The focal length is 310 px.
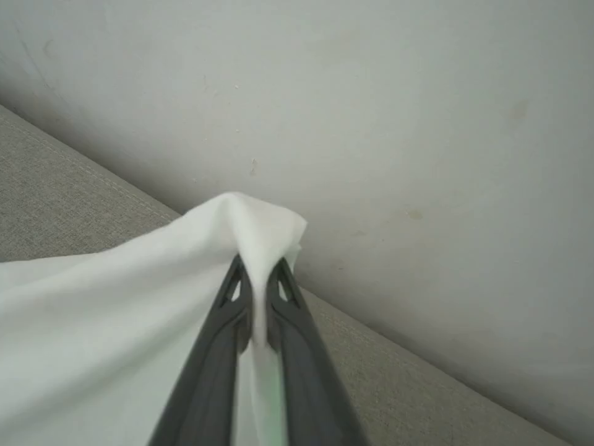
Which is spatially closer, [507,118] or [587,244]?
[507,118]

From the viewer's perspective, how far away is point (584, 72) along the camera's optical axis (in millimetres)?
130

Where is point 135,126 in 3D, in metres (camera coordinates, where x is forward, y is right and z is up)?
(0.291, -0.165, 0.099)

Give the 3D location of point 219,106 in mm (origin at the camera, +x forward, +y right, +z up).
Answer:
(226, -60, 89)

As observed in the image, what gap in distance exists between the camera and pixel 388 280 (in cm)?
29.6

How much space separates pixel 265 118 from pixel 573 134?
0.17 metres

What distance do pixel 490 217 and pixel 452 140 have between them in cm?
6.0

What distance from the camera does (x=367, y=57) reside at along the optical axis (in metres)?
0.16

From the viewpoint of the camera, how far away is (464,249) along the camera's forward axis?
22.9 centimetres

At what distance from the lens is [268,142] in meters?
0.23

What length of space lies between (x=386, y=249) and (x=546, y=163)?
0.409 feet

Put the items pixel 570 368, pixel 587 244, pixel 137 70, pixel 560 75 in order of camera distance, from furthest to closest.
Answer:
pixel 570 368 → pixel 137 70 → pixel 587 244 → pixel 560 75

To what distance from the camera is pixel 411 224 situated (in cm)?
23.2

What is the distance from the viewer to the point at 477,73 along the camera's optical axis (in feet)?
0.48

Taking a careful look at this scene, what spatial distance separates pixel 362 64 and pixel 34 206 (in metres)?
0.23

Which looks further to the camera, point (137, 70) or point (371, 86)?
point (137, 70)

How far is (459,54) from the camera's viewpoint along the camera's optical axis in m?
0.14

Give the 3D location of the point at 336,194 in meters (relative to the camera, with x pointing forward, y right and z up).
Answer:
(0.242, 0.030, 0.022)

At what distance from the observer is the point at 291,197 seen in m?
0.27

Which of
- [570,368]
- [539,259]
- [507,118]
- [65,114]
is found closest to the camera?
[507,118]

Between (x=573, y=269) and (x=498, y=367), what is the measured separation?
0.557 ft

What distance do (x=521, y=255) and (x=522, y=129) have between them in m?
0.09

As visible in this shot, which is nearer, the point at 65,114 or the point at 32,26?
the point at 32,26
